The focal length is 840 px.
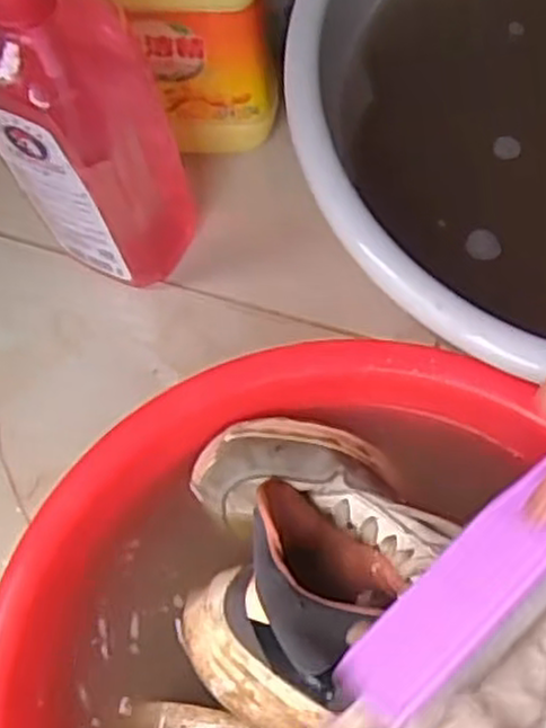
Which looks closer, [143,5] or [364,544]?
[364,544]

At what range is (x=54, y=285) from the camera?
62.0 cm

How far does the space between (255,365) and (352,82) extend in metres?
0.222

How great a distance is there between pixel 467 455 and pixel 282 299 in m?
0.194

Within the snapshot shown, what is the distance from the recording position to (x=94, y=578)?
1.476 ft

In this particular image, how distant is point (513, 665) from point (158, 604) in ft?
0.672

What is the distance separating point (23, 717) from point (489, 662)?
0.236 m

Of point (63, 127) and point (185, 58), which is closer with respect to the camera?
point (63, 127)

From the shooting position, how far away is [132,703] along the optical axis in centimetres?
42.9

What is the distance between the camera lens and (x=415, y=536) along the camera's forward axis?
439 mm

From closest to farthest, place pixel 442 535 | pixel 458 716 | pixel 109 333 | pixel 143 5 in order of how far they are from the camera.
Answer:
1. pixel 458 716
2. pixel 442 535
3. pixel 143 5
4. pixel 109 333

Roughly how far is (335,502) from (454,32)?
0.324m

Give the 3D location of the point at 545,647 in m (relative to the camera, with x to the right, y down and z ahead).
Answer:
(0.111, 0.115, 0.325)

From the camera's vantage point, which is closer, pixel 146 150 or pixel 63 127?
pixel 63 127

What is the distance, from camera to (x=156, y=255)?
0.582 meters

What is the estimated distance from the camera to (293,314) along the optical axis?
60.0 centimetres

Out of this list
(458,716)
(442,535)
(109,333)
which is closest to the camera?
(458,716)

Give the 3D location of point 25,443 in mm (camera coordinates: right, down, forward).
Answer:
(-167, 55, 577)

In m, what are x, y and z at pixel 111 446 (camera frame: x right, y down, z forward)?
(-0.086, 0.045, 0.451)

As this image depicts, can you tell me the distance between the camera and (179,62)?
0.559 meters

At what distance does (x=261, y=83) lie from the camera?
0.579 metres

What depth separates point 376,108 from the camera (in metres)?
0.566

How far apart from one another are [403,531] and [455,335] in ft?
0.356
